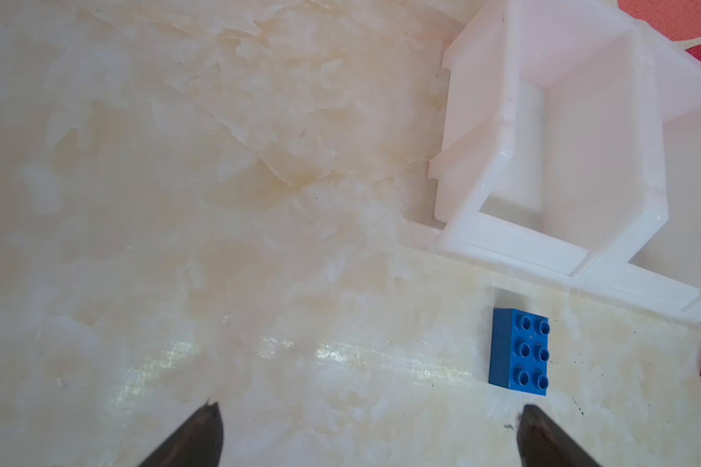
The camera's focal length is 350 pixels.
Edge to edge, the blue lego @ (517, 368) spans 38 millimeters.
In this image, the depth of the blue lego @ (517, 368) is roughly 228 millimeters.
